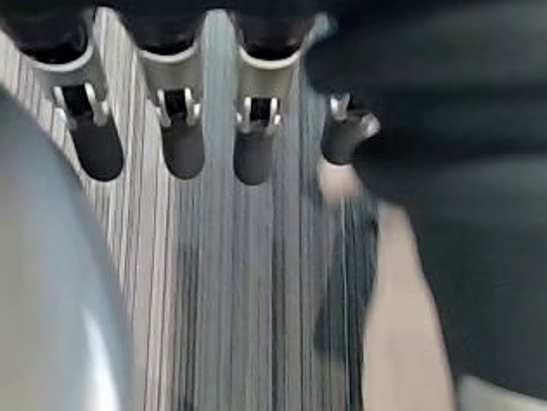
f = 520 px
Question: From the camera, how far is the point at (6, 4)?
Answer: 89mm

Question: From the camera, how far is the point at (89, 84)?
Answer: 131mm

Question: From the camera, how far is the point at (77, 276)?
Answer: 163mm

